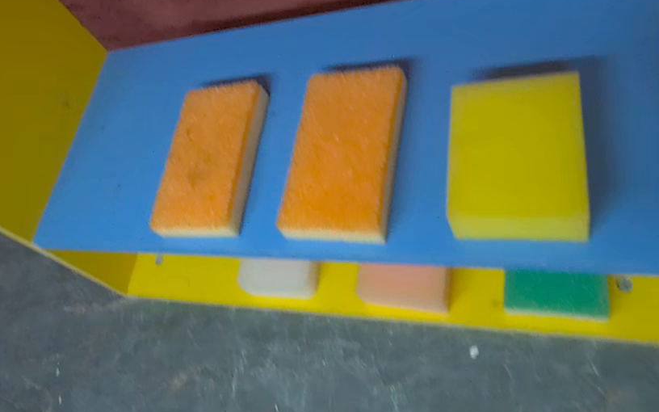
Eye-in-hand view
Query: Estimate how far the spot at <187, 300> lies from the spot at <292, 346> in the physical scene.
Result: 0.126 meters
Query: Give me the depth of the spot at <292, 346>.
Result: 0.498 meters
Query: what is distance between the spot at <602, 192> and the spot at <485, 166>
Result: 0.065 meters
Query: Tell me the distance from the viewpoint to the spot at <485, 166>.
Result: 0.309 meters
